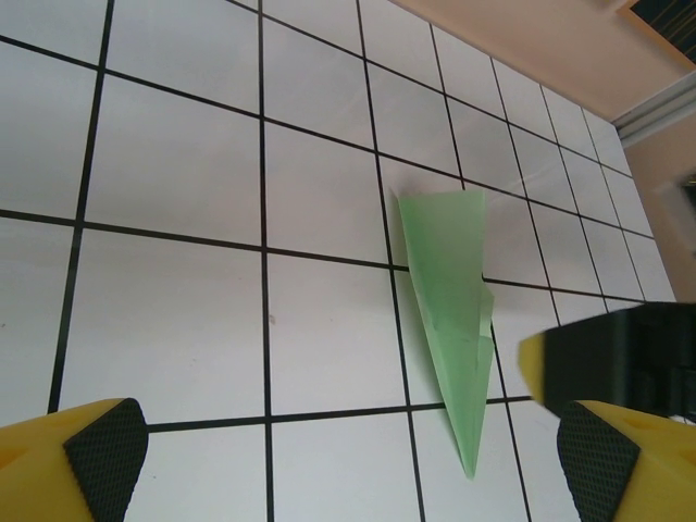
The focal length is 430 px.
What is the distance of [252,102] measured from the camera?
302 mm

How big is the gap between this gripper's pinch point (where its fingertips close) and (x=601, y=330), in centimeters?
14.2

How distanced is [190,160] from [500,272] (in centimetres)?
27.6

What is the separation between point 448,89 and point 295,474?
1.276ft

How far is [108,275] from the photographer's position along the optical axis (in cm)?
21.5

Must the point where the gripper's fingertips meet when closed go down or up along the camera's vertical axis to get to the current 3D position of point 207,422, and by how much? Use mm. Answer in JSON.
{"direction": "down", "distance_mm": 46}

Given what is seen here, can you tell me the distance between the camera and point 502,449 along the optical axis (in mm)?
318

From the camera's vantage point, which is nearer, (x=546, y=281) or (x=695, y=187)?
(x=695, y=187)

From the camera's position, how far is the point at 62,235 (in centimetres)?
21.0

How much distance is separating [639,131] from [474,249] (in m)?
0.580

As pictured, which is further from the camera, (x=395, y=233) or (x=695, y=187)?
(x=395, y=233)

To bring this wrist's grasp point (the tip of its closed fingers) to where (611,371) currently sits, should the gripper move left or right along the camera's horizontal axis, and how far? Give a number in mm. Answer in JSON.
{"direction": "right", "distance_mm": 111}

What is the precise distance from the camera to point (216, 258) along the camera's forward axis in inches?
9.81

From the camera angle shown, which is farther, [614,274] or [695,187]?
[614,274]

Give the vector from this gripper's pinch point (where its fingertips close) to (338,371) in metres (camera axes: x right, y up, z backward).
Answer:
(-0.006, -0.033, -0.173)

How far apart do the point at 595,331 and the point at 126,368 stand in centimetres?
21.7

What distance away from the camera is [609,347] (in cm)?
18.1

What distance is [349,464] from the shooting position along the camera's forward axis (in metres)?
0.250

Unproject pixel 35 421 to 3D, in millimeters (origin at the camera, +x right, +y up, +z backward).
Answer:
(-58, -29, -79)

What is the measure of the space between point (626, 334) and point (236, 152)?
0.238 m

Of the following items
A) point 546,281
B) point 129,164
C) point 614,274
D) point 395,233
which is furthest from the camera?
point 614,274

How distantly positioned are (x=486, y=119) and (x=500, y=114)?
32 mm

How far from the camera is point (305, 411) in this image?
0.809 feet

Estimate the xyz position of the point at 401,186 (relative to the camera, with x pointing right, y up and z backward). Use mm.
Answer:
(46, 64, -356)

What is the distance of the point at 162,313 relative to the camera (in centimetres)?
22.3

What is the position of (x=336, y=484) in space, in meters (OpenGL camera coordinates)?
(-0.005, -0.125, -0.242)

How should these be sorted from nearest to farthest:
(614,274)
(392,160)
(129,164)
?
(129,164)
(392,160)
(614,274)
